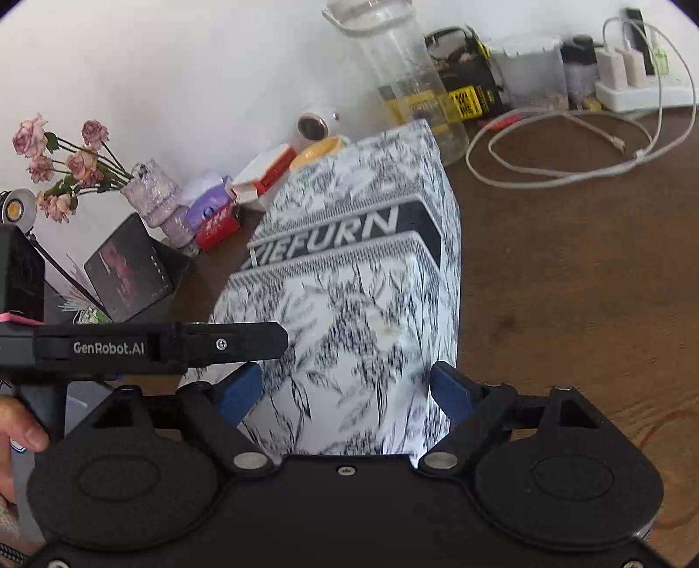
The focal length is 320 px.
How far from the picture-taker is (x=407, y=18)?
28.3 cm

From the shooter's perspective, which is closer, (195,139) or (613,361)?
(613,361)

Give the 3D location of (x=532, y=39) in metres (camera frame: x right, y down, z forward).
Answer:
(0.275, -0.360, 0.313)

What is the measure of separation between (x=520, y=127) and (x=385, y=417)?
0.46 metres

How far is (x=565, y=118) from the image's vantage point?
1.122 ft

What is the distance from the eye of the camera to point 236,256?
55.5 centimetres

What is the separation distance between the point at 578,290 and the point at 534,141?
0.25m

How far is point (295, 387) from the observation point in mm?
133

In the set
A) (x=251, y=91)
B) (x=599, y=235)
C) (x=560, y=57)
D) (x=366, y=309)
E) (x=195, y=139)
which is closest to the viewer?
(x=366, y=309)

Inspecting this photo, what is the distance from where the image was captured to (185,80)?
1.798 ft

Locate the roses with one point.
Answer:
[57, 162]

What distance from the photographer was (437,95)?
364 millimetres

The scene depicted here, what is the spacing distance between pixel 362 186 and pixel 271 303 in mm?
104

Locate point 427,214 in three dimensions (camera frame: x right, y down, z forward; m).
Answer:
(0.048, -0.041, 0.184)

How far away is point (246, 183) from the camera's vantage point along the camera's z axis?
60.7 cm

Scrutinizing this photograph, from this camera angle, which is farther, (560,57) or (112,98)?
(112,98)

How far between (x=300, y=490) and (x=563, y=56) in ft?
1.90

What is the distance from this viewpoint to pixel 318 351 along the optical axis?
0.461 feet
